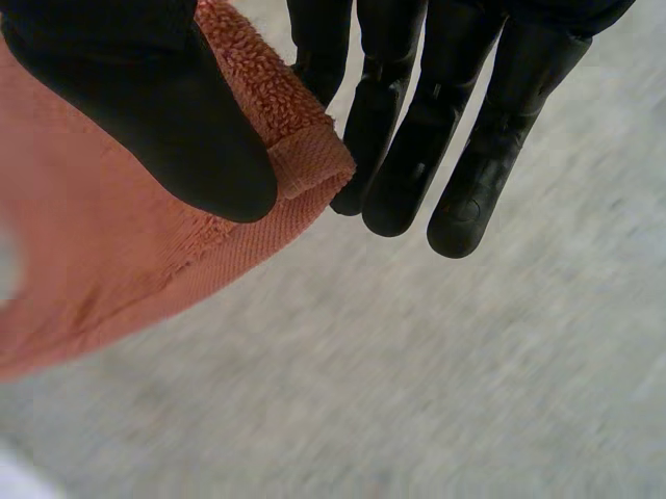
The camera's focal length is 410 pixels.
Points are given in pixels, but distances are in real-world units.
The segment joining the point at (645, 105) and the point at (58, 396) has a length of 0.950 m.
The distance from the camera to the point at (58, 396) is 0.510 m.
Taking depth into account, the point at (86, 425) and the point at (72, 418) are 0.020 m apart.
